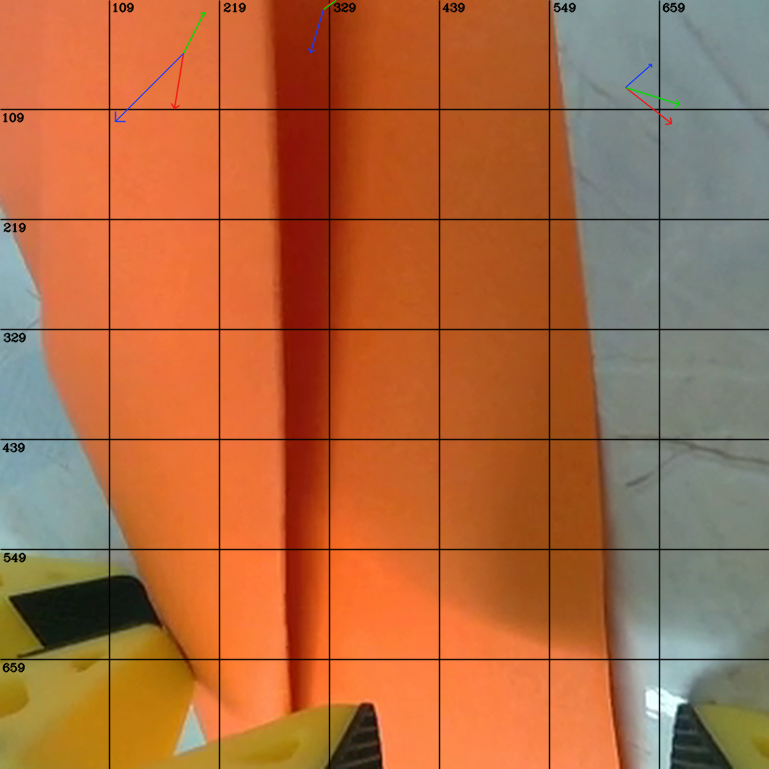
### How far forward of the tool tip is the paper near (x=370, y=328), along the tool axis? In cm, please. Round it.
2 centimetres

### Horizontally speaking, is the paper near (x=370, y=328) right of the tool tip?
no

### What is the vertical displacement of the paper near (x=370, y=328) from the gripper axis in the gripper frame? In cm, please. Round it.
up by 4 centimetres

